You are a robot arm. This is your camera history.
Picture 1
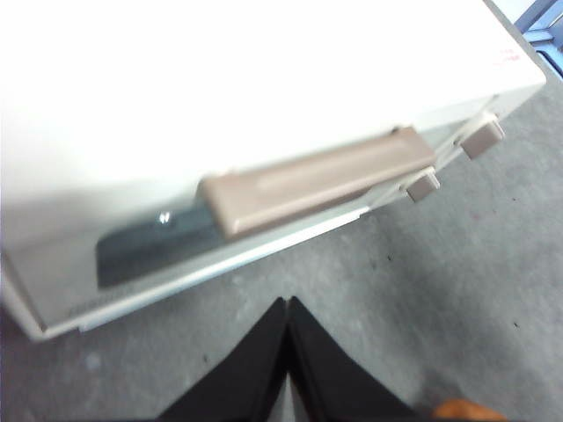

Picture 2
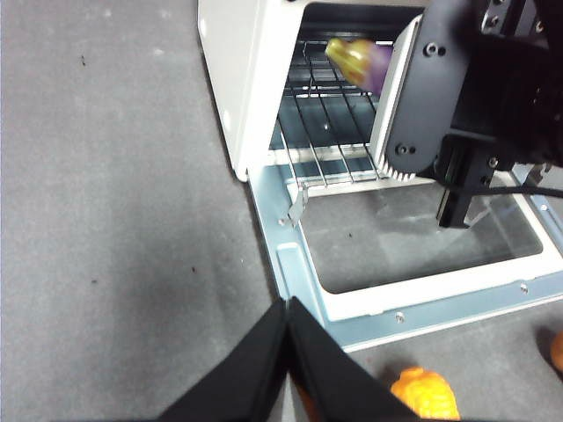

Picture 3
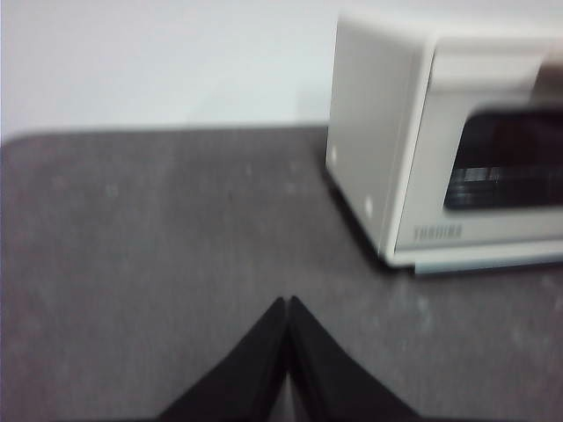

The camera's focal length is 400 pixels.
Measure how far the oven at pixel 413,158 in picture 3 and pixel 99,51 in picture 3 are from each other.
570 millimetres.
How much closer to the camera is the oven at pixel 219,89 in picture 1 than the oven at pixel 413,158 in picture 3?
117 millimetres.
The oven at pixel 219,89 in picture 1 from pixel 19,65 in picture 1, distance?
70 millimetres.
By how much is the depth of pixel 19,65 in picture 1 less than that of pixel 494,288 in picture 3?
210 millimetres.
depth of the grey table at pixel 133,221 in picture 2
342 millimetres.
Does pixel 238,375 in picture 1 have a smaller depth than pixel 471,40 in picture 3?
Yes.
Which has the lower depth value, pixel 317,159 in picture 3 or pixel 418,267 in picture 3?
Pixel 418,267 in picture 3.
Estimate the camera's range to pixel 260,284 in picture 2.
336 millimetres.
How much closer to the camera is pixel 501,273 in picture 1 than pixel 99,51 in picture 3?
153 millimetres.
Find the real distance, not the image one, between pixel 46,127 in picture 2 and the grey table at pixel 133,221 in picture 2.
131 millimetres.
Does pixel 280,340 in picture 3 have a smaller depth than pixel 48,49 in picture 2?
Yes.
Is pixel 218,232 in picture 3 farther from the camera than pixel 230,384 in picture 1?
Yes.
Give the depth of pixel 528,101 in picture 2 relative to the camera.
182 millimetres.
